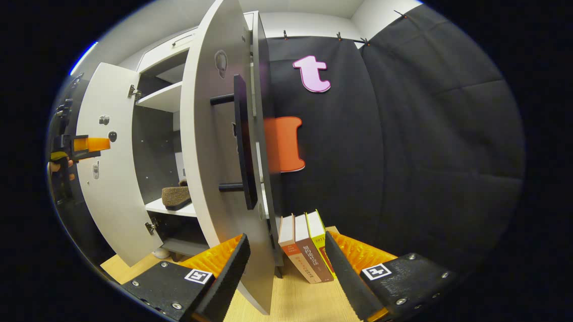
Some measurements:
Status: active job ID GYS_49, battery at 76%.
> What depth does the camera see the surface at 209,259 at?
Maybe 8.8 centimeters.
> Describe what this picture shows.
A two-jawed gripper is in front of a white cabinet with its doors open, with a few upright books on a wooden surface and a black cloth backdrop bearing a pink letter t.
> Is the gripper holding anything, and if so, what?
No, nothing is held
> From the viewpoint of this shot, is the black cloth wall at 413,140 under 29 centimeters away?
no
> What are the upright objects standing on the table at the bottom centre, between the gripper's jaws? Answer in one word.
Books
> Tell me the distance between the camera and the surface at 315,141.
Maybe 81.4 centimeters.
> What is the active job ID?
GYS_49
